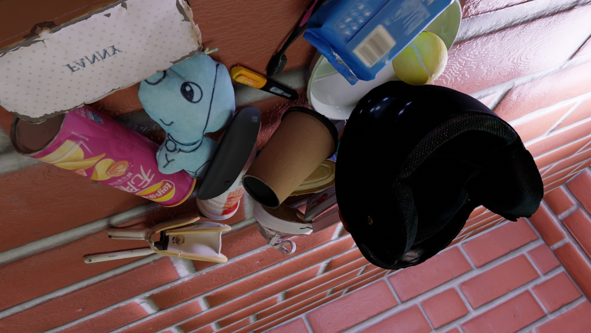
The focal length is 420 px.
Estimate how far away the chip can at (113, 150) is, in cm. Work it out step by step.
Edge pixels: (14, 117), (195, 183)
True span across the line of sight ≈ 21.6 cm
Span in the image = √((195 - 14)² + (183 - 117)²) = 193 px
Depth = focal length · true span / span in the image = 420 · 21.6 / 193 = 47.0 cm
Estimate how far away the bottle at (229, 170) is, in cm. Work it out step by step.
Edge pixels: (255, 107), (210, 219)
True span across the line of sight ≈ 17.4 cm
Span in the image = √((255 - 210)² + (219 - 107)²) = 121 px
Depth = focal length · true span / span in the image = 420 · 17.4 / 121 = 60.4 cm
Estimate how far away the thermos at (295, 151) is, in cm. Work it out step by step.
Edge pixels: (320, 114), (263, 205)
True span across the line of sight ≈ 14.7 cm
Span in the image = √((320 - 263)² + (205 - 114)²) = 107 px
Depth = focal length · true span / span in the image = 420 · 14.7 / 107 = 57.7 cm
